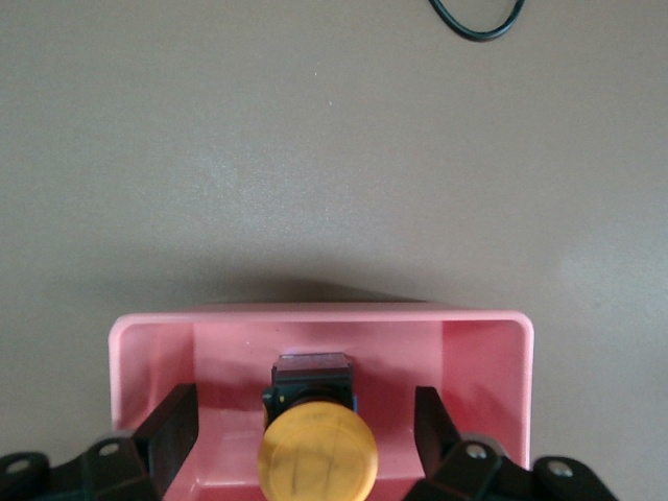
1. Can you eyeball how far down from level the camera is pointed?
roughly 85 degrees
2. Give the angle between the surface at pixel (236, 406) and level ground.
roughly 0 degrees
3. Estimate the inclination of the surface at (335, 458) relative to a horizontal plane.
roughly 8 degrees
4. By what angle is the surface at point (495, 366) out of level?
roughly 85 degrees
